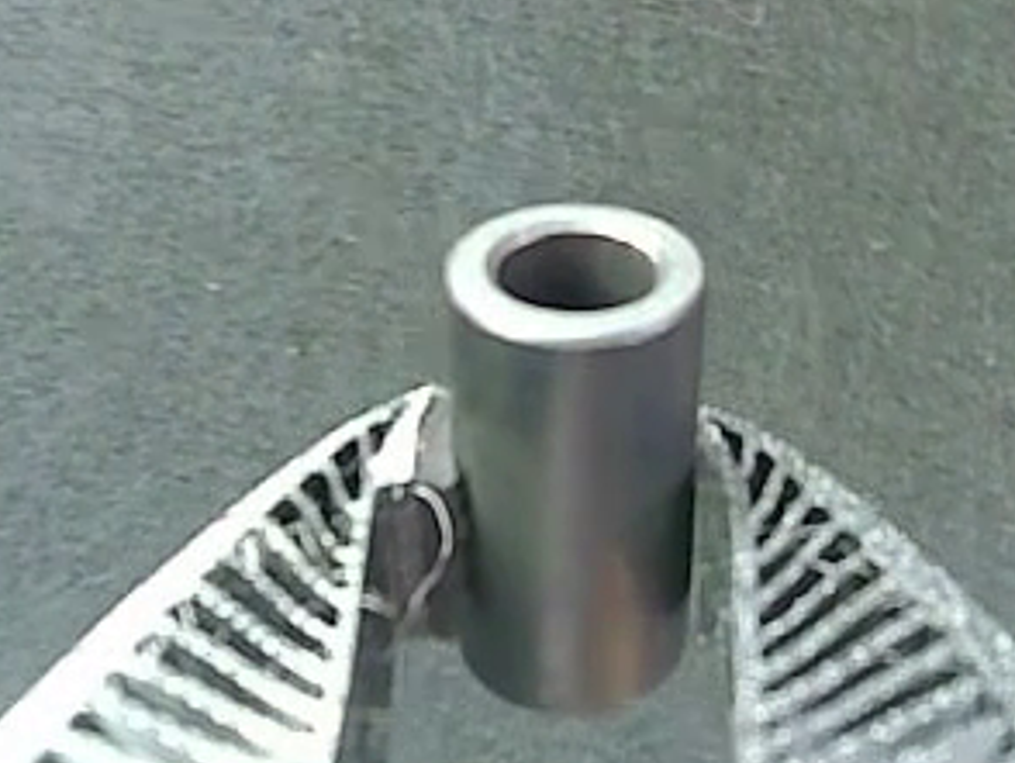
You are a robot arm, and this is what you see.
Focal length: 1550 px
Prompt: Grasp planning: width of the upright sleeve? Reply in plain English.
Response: Probably around 0.017 m.

